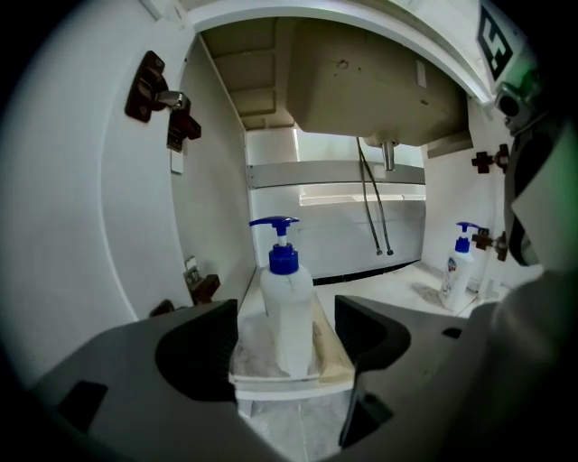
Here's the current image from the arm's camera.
Query: Find the difference in distance from the camera, point x=358, y=249 versus point x=291, y=124. Measure in centimetres. Answer in JSON.
Result: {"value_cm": 12.2}
Query: How much distance separates the camera from point x=413, y=271? Measure in centimetres. Answer in JSON.
Result: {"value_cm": 32.0}
Query: which is nearer, point x=201, y=142 or point x=263, y=144
Answer in JSON.
Result: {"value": "point x=201, y=142"}
Query: in the picture how much farther away point x=346, y=233 is than point x=179, y=226
Measure in centimetres. Answer in JSON.
Result: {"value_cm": 43.3}
Query: Not the pixel distance, the real one: how far is point x=263, y=144 from point x=291, y=124? Measure in centimetres. Answer in JSON.
Result: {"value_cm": 13.3}
